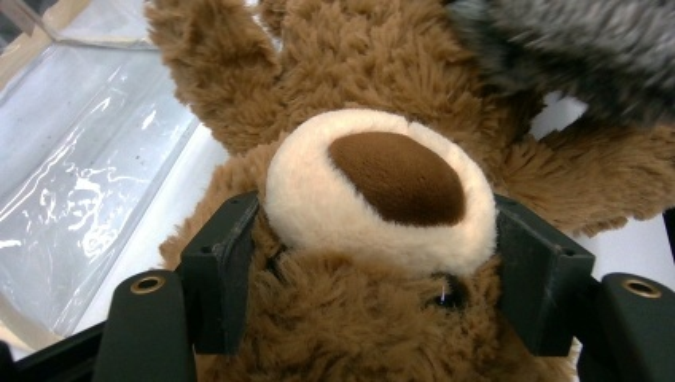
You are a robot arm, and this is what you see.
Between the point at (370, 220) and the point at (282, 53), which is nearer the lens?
point at (370, 220)
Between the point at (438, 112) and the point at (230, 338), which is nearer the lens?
point at (230, 338)
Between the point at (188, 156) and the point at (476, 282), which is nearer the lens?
point at (476, 282)
